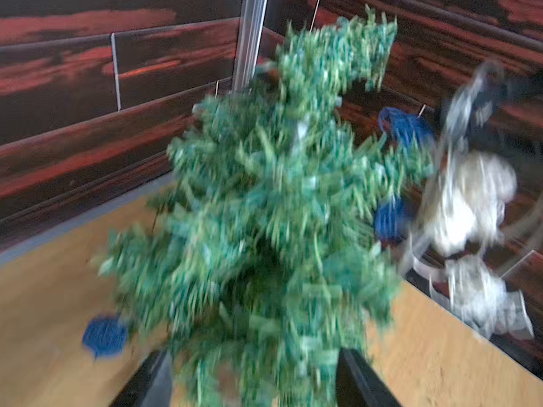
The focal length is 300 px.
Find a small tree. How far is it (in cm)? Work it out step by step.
Position in the image: (264, 274)
Opposite edges: (170, 144), (398, 284)
Apparent size = √((398 − 170)² + (284 − 144)²) = 268 px
Physical size ≈ 15.2 cm
Depth = focal length × physical size ÷ apparent size = 300 × 15.2 ÷ 268 = 17.0 cm
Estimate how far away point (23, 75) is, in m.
0.361
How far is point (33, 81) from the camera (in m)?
0.372
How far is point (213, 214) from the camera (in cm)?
15.5
